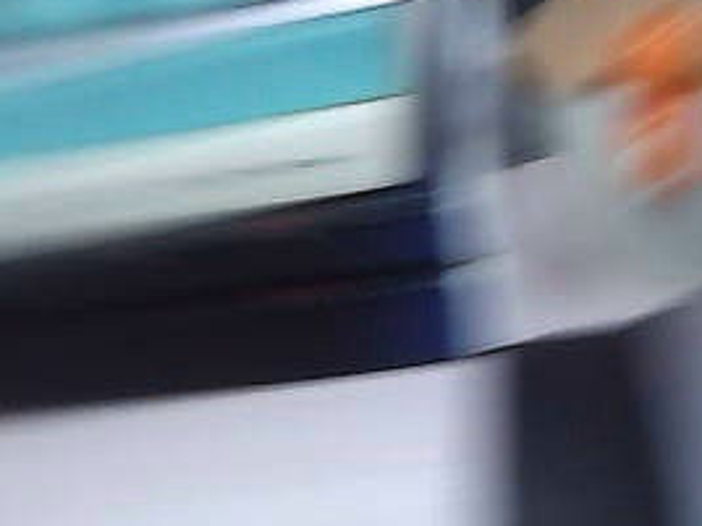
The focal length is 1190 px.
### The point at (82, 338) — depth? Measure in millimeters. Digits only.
390

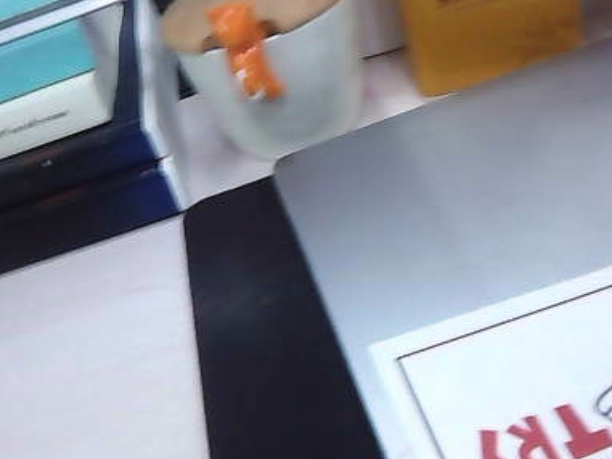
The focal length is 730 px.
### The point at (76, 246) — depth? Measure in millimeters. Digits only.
373

